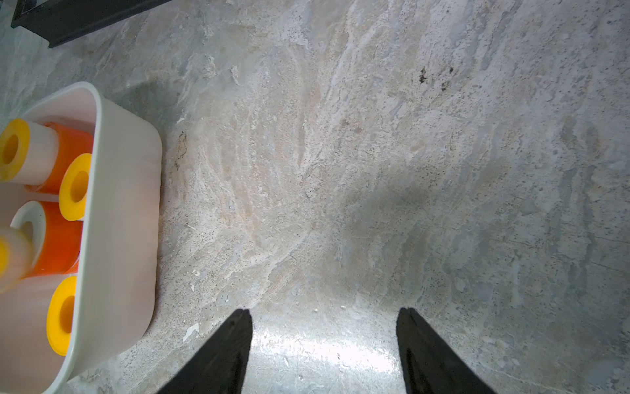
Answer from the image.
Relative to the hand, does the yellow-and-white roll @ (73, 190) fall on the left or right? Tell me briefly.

My answer: left.

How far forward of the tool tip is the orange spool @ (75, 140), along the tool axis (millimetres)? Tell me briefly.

Estimated 155 millimeters.

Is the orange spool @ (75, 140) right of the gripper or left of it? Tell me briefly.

Easy: left.

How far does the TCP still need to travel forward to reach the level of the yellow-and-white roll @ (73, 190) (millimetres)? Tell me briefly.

About 119 millimeters, forward only.

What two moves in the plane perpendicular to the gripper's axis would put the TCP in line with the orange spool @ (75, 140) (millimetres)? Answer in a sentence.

Move 245 millimeters left and 35 millimeters up.

